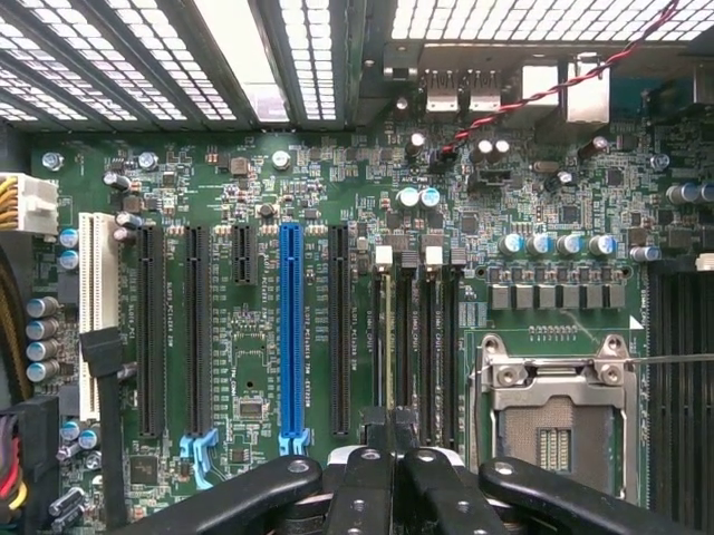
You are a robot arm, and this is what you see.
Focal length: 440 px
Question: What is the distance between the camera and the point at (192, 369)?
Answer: approximately 0.191 m

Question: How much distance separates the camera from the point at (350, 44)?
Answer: approximately 0.123 m

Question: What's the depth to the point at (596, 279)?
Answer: approximately 0.196 m

